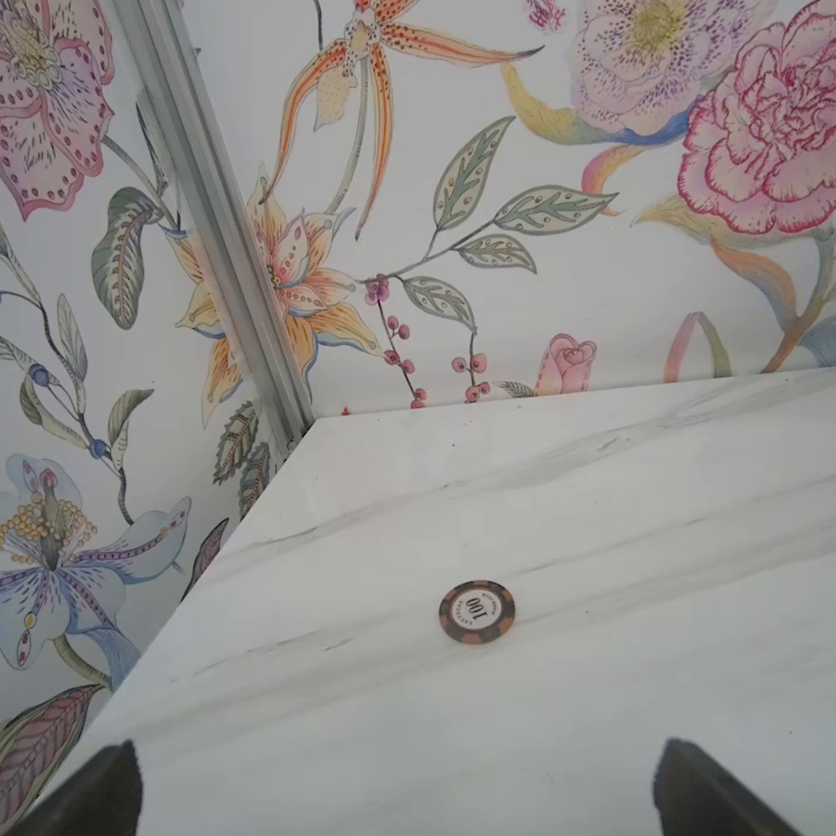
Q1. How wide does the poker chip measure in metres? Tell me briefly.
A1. 0.040 metres

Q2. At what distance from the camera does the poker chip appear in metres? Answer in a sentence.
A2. I'd estimate 0.293 metres.

